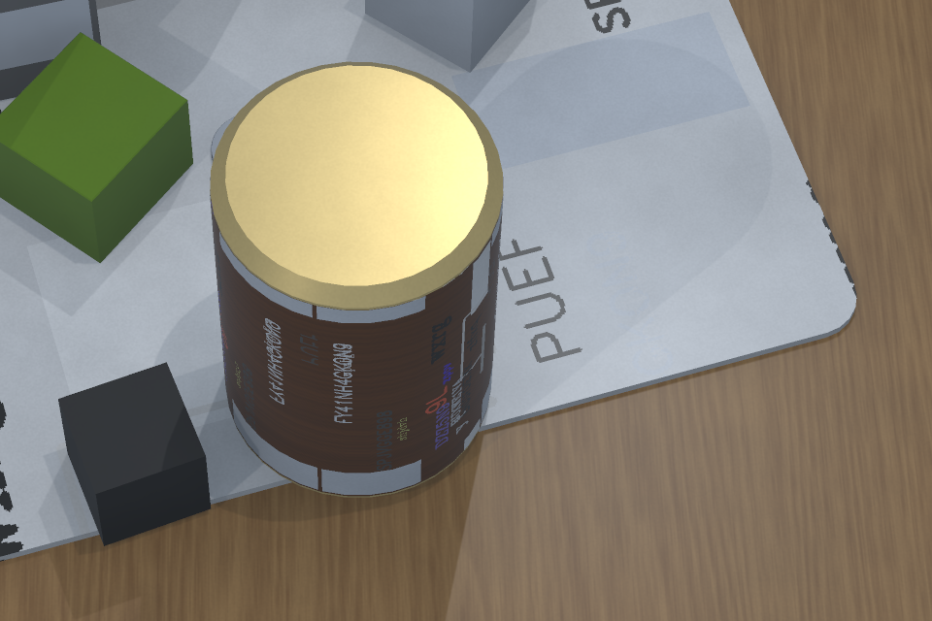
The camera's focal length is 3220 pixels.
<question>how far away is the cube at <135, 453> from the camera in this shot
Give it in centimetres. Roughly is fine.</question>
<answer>roughly 86 cm</answer>
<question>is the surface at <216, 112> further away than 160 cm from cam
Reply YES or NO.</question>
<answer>NO</answer>
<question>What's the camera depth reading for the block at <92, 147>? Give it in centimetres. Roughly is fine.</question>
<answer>roughly 90 cm</answer>
